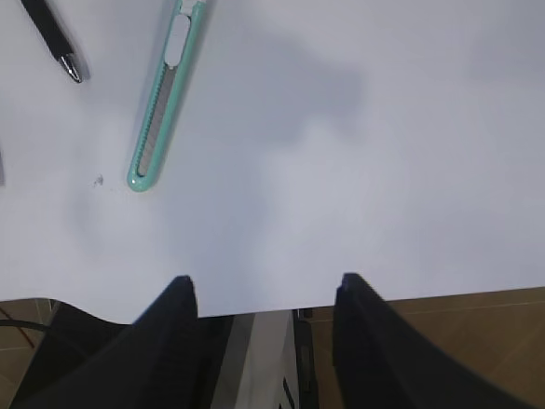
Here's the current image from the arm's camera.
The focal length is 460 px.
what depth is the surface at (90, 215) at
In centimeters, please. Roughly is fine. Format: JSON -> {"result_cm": 29}
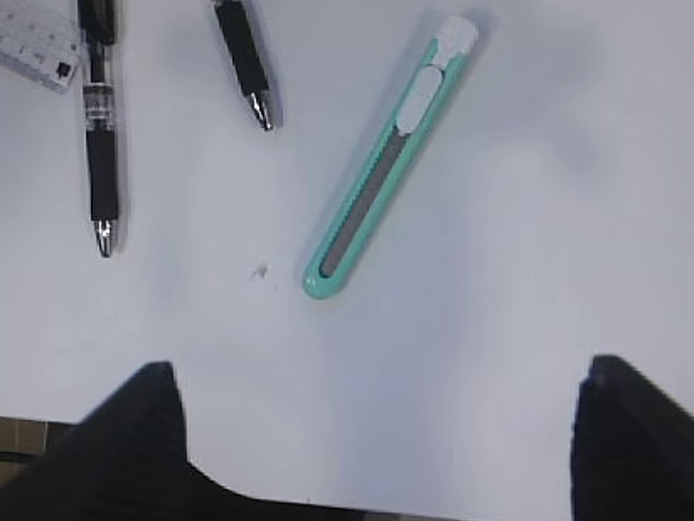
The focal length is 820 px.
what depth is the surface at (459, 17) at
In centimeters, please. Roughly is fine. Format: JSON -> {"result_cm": 32}
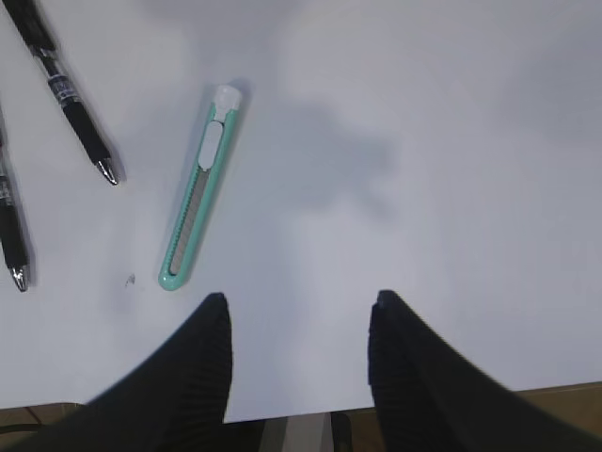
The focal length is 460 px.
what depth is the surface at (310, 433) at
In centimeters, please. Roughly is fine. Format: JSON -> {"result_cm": 79}
